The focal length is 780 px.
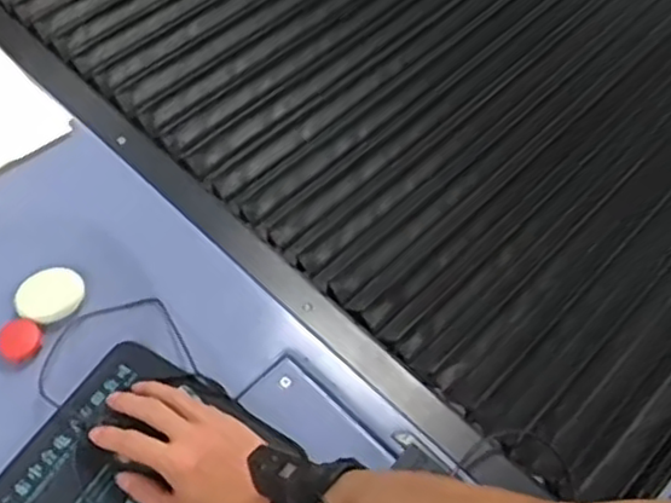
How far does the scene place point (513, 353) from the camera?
2.385ft

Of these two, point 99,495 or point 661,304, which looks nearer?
point 99,495

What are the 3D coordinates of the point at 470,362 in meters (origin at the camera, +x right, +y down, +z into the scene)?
(0.123, 0.101, 0.715)

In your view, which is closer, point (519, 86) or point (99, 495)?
point (99, 495)

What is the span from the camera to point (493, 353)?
724 millimetres

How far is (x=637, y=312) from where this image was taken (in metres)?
0.767

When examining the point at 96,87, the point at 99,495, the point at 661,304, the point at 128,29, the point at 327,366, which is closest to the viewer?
the point at 99,495

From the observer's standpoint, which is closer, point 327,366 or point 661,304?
point 327,366

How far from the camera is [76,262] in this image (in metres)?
0.758

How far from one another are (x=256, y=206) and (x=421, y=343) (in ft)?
0.724

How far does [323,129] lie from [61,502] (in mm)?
481

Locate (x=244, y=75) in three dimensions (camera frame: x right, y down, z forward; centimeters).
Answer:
(-10.6, -20.6, 91.5)

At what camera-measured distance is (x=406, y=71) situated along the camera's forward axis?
3.160ft

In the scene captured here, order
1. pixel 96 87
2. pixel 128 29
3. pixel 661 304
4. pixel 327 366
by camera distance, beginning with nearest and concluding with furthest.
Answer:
pixel 327 366
pixel 661 304
pixel 96 87
pixel 128 29

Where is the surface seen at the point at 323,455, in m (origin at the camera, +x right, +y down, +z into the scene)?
(-0.010, 0.172, 0.660)

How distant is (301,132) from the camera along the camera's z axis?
35.03 inches

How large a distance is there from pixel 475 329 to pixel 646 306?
17.9 centimetres

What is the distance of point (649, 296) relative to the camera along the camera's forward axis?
779 millimetres

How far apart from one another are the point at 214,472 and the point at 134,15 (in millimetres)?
604

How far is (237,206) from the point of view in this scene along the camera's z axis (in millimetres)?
795

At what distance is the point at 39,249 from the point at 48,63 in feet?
0.786

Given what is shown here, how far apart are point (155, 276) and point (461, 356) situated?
0.296 meters

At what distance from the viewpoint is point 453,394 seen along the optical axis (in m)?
0.699
